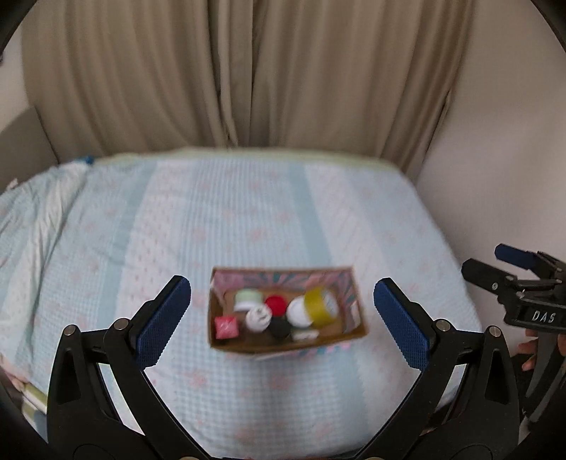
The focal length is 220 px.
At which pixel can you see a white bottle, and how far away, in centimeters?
[259,317], 41.1 centimeters

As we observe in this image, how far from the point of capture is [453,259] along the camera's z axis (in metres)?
0.71

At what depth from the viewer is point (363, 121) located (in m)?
0.85

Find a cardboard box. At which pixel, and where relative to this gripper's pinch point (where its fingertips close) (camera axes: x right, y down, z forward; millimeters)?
(350, 333), offset (162, 231, 320)

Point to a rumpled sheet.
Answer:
(32, 212)

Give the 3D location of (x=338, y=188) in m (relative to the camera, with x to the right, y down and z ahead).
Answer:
(0.235, -0.137, 0.892)

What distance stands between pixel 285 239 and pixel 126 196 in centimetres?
64.3

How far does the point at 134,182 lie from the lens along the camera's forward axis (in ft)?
2.47

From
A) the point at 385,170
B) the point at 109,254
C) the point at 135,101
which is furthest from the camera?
the point at 385,170

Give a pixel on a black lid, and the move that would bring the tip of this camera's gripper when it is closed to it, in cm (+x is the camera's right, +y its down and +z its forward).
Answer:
[279, 327], offset (-0.5, 20.7, 32.2)

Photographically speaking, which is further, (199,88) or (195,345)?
(199,88)

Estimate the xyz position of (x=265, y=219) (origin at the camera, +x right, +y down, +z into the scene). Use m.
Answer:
(-0.054, -0.003, 0.719)

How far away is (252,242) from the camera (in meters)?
0.65

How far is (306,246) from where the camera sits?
2.202ft

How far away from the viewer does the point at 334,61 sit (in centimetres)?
65.9

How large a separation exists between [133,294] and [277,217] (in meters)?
0.52

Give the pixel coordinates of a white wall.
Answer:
(502,159)

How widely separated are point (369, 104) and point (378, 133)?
0.17m

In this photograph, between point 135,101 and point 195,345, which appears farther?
point 135,101

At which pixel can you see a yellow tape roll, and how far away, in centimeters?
(317, 310), 45.1 centimeters

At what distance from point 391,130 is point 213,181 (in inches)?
33.97

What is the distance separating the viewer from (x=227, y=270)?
0.47 metres

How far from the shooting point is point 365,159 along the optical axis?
1.05 metres
